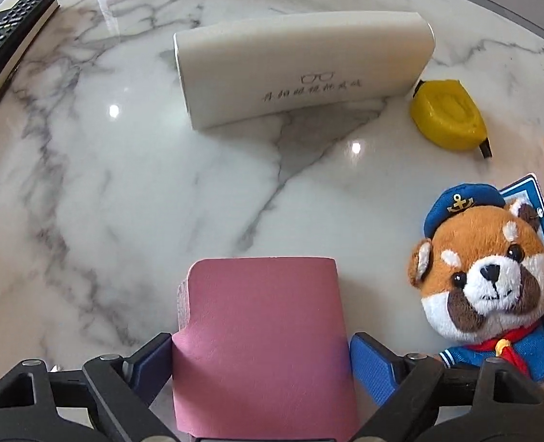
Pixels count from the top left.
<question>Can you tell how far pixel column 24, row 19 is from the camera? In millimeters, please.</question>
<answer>around 224 millimetres</answer>
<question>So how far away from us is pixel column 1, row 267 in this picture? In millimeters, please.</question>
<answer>around 161 millimetres</answer>
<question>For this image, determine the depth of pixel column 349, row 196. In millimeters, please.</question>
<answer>around 191 millimetres</answer>
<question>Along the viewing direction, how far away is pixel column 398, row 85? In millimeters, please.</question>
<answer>around 212 millimetres</answer>
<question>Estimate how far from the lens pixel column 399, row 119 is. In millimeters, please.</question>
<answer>around 218 millimetres</answer>
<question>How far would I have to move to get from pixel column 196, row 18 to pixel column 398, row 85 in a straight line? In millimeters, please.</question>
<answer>around 165 millimetres</answer>
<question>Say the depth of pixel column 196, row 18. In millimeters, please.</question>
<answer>around 254 millimetres</answer>
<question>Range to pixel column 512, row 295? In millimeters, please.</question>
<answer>around 122 millimetres</answer>
